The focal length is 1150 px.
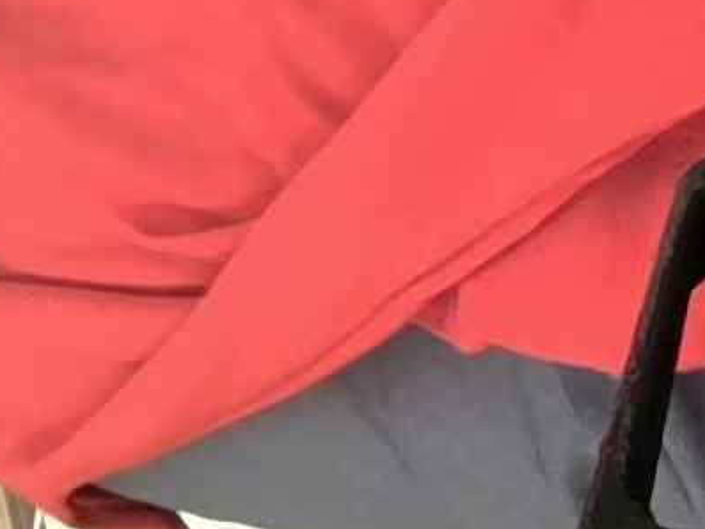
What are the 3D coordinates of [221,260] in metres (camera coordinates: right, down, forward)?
(-0.033, -0.001, 0.332)

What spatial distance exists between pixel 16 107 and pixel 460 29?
0.189 metres

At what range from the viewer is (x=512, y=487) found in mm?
313

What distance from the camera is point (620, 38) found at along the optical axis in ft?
0.662

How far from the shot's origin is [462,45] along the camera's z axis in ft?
0.729

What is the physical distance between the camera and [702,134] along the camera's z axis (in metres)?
0.209

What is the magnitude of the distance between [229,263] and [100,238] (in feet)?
0.256

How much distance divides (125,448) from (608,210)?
8.78 inches

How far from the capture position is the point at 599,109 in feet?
0.686

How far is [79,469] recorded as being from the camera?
43.2 centimetres

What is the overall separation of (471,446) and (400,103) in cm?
11.5

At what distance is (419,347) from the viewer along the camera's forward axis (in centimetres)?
31.3

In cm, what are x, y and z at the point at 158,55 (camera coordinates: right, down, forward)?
(-5.0, -5.6, 33.5)

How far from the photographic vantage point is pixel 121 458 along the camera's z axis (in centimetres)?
40.8

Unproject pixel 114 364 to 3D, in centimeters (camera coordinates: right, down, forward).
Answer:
(-7.0, 3.1, 39.0)

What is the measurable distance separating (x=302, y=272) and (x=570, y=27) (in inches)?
3.90

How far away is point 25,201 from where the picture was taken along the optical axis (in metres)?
0.392
